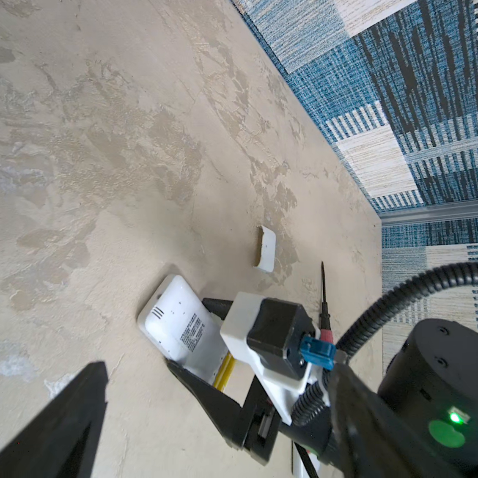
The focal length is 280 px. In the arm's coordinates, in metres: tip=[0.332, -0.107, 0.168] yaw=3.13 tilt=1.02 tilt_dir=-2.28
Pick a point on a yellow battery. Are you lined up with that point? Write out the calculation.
Yellow battery: at (223, 371)
Going straight down, the gripper lands at: (52, 334)
Gap right in the image: about 0.153 m
Gap up in the image: about -0.045 m
Image right, in the arm's axes = (cos(yaw), sin(yaw)) = (cos(3.13), sin(3.13)) = (-1.000, 0.012)
Image up, in the arm's axes = (-sin(yaw), cos(yaw)) = (-0.012, -1.000)
Move = gap right * image right + gap up * image up = 0.153 * (-1.000, 0.012) + (-0.045) * (-0.012, -1.000) = (-0.152, 0.047) m
Target = tip + move = (0.332, -0.107) + (-0.152, 0.047) = (0.180, -0.060) m
Distance to move = sqrt((-0.152)^2 + 0.047^2) = 0.159 m
Lined up (within 0.02 m)? 0.159 >= 0.02, so no
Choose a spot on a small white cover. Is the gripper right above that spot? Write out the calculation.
Small white cover: at (265, 248)
Going straight down, the gripper lands at: (52, 334)
Gap right in the image: about 0.239 m
Gap up in the image: about 0.078 m
Image right, in the arm's axes = (cos(yaw), sin(yaw)) = (cos(3.13), sin(3.13)) = (-1.000, 0.012)
Image up, in the arm's axes = (-sin(yaw), cos(yaw)) = (-0.012, -1.000)
Move = gap right * image right + gap up * image up = 0.239 * (-1.000, 0.012) + 0.078 * (-0.012, -1.000) = (-0.240, -0.075) m
Target = tip + move = (0.332, -0.107) + (-0.240, -0.075) = (0.092, -0.182) m
Distance to move = sqrt((-0.240)^2 + (-0.075)^2) = 0.251 m
Lined up (within 0.02 m)? 0.251 >= 0.02, so no
